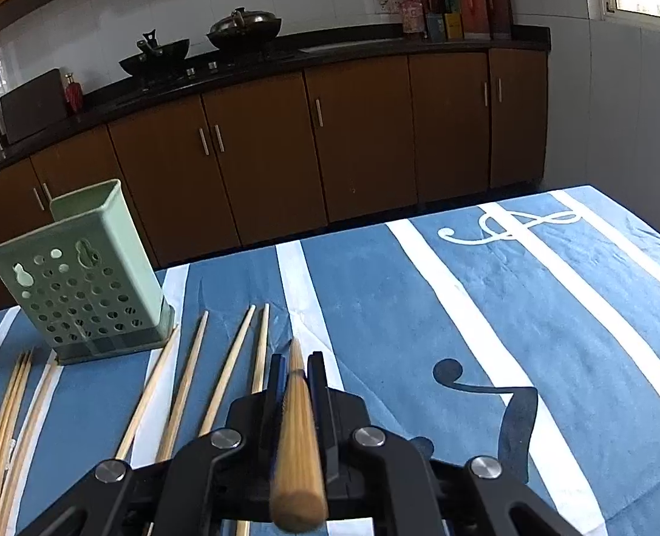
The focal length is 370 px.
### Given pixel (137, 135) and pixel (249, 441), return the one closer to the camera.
pixel (249, 441)

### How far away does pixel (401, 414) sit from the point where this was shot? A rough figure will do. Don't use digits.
twenty-four centimetres

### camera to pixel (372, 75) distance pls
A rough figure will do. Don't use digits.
one hundred twenty-nine centimetres

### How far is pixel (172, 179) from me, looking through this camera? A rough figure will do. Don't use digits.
one hundred thirty-four centimetres

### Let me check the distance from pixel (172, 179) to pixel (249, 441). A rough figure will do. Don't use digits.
one hundred forty-four centimetres

